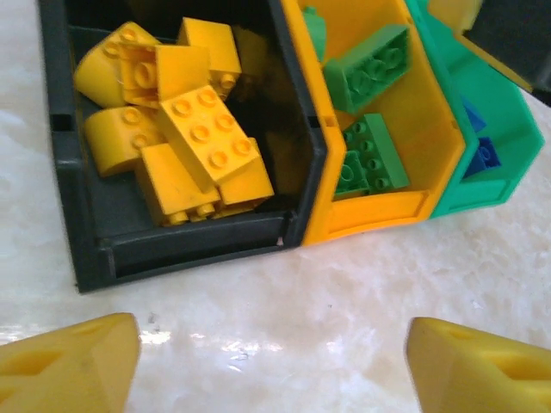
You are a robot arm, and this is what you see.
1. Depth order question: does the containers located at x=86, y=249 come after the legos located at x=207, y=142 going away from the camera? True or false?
False.
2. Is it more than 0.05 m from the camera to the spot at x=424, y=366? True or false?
True.
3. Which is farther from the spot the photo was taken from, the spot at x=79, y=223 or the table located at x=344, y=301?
The table located at x=344, y=301.
